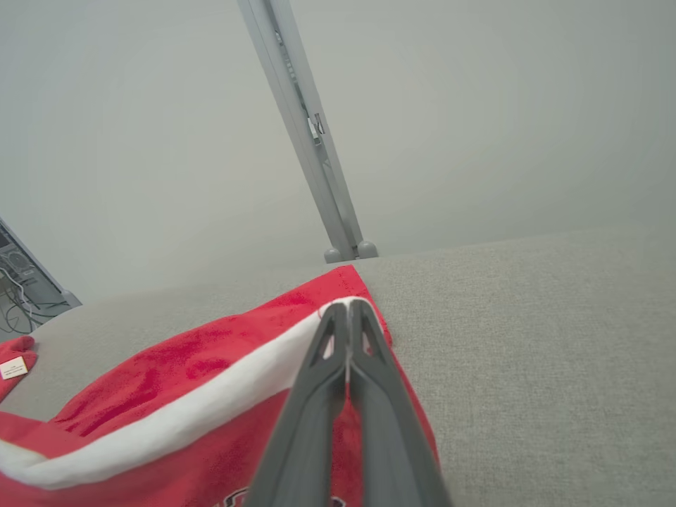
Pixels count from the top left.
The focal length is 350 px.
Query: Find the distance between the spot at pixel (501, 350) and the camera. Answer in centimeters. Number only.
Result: 24.4
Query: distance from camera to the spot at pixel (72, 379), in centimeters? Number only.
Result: 38.7
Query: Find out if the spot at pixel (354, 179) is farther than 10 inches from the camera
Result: yes
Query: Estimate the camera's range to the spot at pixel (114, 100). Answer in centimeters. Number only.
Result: 70.1
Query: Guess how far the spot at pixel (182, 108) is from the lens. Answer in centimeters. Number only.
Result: 67.5
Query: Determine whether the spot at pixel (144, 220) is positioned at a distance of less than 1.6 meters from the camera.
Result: yes
